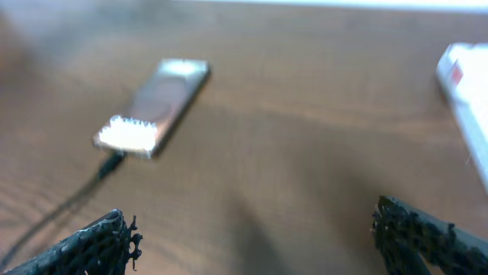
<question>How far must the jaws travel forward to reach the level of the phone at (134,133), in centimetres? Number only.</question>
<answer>16.8</answer>
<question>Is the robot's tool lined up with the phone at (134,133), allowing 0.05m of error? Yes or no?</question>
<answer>No.</answer>
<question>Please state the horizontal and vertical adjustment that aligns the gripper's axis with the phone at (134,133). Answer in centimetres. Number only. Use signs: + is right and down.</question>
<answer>[-11.5, 3.5]</answer>
